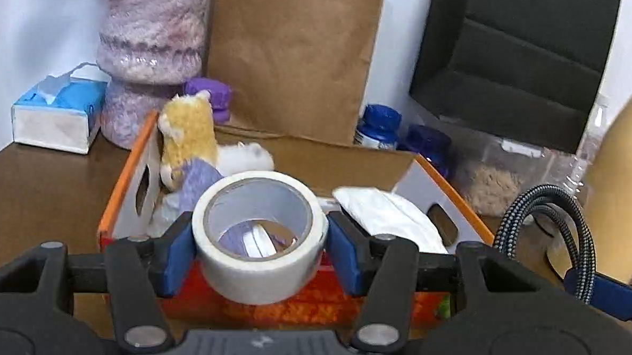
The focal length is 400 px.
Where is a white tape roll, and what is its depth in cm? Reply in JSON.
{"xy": [261, 281], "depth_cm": 12.1}
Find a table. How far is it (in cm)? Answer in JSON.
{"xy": [0, 210], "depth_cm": 30.9}
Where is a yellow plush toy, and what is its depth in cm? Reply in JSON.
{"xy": [186, 130], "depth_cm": 38.0}
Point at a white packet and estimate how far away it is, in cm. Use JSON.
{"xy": [389, 215], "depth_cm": 32.0}
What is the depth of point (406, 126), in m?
0.567
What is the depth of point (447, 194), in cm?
39.3
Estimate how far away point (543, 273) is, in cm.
37.4
